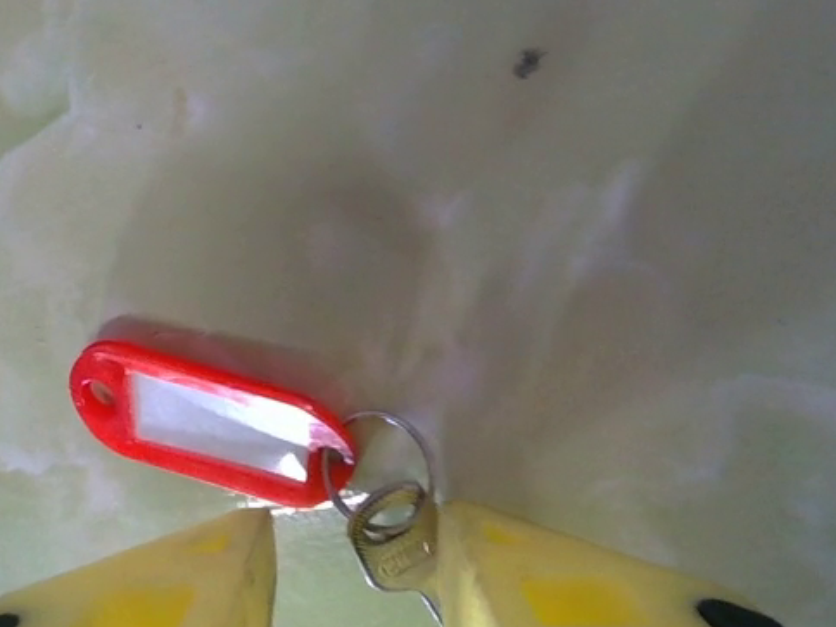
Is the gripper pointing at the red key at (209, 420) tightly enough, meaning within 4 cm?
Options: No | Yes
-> Yes
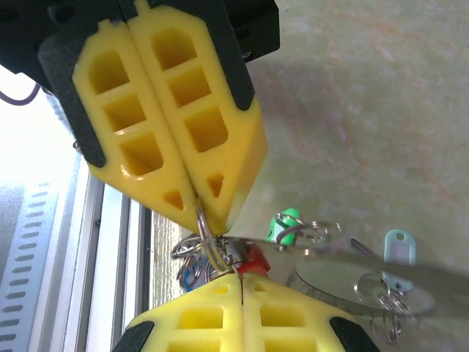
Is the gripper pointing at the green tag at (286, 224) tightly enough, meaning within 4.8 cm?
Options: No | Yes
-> No
